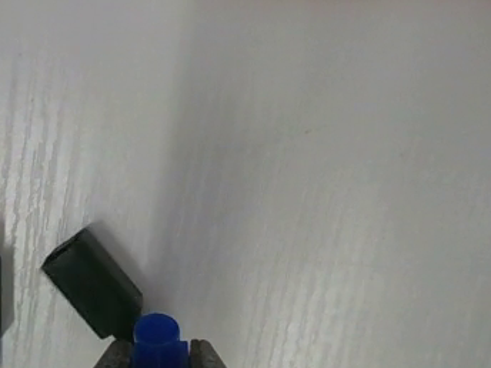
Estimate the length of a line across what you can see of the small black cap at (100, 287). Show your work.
Real span ≈ 1.4 cm
Edges: (76, 308), (122, 269)
Span in the image = √((122 - 76)² + (308 - 269)²) = 60 px
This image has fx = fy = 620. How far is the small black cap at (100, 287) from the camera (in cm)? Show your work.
Depth = focal length × real span / span in the image = 620 × 1.4 / 60 = 14.5 cm
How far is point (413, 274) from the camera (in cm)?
15.3
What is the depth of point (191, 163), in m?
0.146
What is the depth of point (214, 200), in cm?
14.9
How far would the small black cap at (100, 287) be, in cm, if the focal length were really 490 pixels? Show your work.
Depth = focal length × real span / span in the image = 490 × 1.4 / 60 = 11.4 cm
